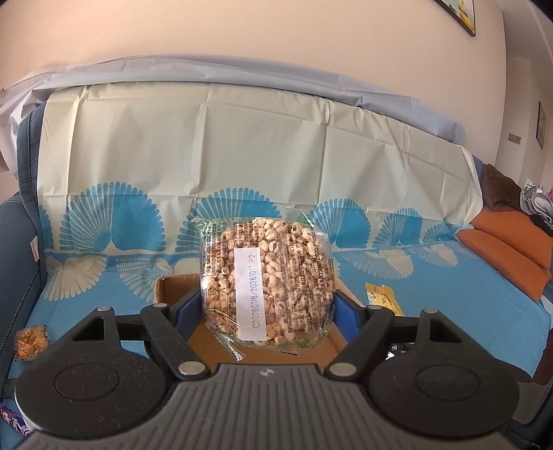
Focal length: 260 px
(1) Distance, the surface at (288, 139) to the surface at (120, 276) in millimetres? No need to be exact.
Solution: Between the surface at (288, 139) and the surface at (120, 276), the distance is 514 millimetres.
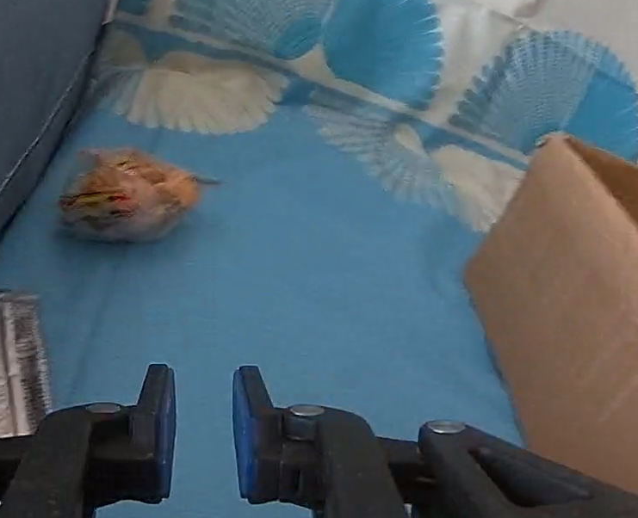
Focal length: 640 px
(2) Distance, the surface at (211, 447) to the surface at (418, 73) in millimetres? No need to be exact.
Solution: Between the surface at (211, 447) and the surface at (418, 73), the distance is 465 millimetres.
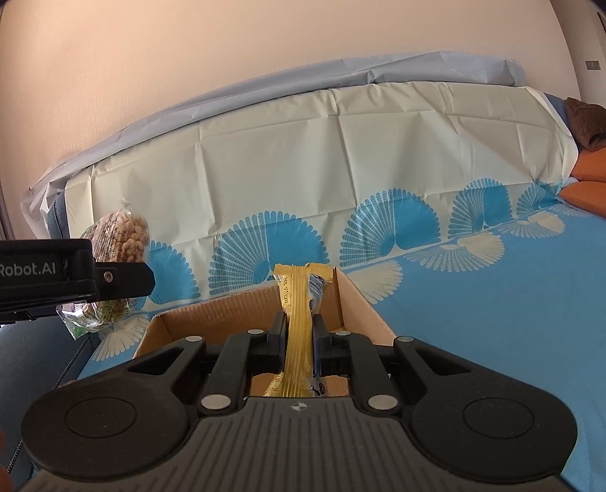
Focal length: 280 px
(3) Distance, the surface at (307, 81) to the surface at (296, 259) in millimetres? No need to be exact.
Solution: Between the surface at (307, 81) and the surface at (296, 259), the distance is 435 millimetres.
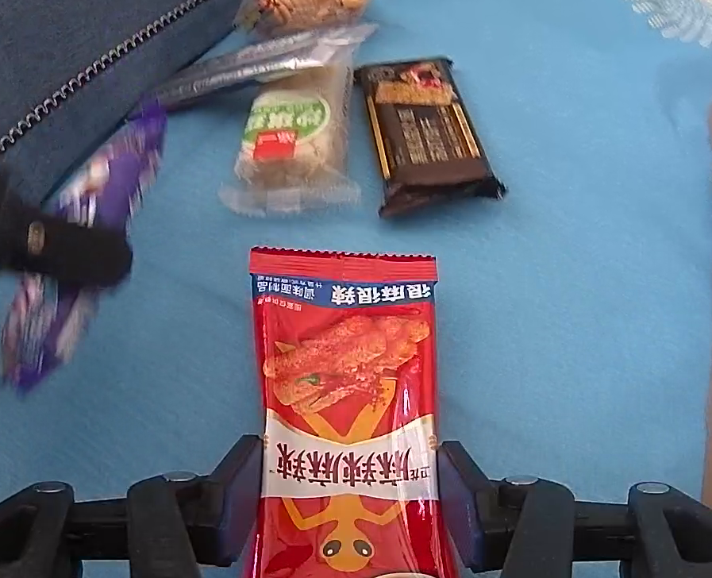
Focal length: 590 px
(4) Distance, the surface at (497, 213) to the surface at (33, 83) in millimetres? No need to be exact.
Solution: Between the surface at (497, 213) and the surface at (33, 83), the distance is 223 millimetres.
